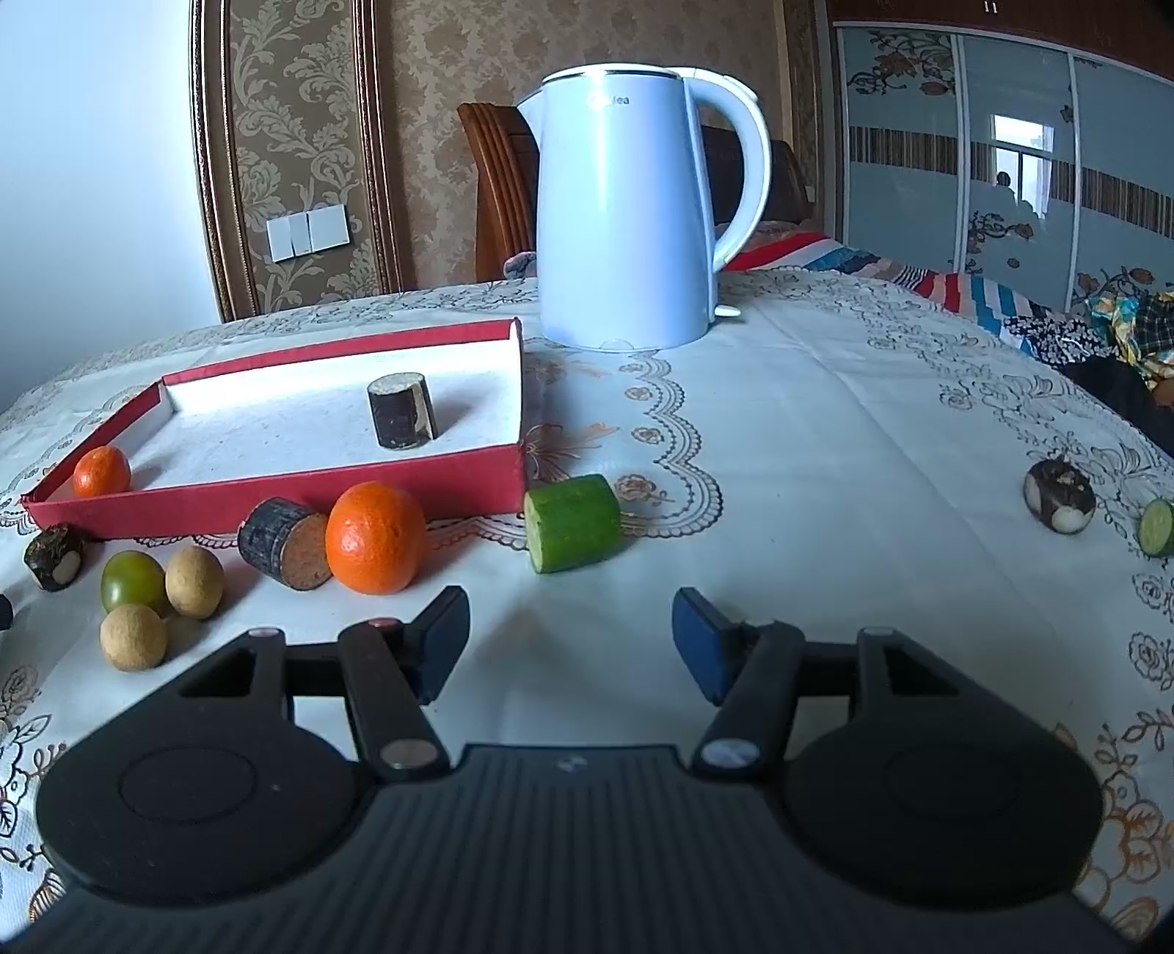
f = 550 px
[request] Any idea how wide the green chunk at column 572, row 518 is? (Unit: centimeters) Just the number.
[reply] 3.5
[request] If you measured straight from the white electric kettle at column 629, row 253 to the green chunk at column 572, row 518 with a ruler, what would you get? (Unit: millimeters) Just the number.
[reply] 280
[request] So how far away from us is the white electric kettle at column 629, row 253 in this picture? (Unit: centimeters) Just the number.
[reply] 40.4
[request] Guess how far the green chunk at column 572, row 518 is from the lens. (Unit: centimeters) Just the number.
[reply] 19.8
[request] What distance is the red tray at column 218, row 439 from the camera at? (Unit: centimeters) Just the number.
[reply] 33.7
